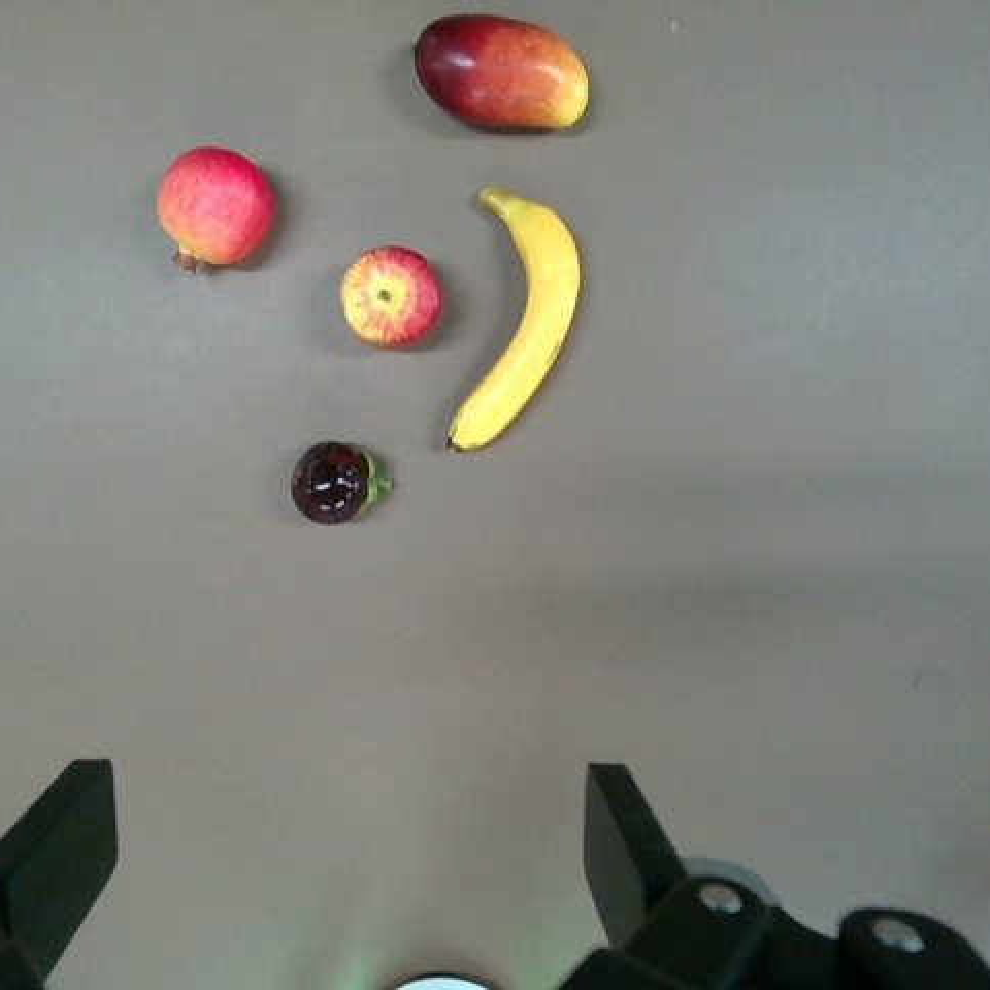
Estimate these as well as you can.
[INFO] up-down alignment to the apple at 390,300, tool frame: 167 mm up
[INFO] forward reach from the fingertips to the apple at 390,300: 397 mm
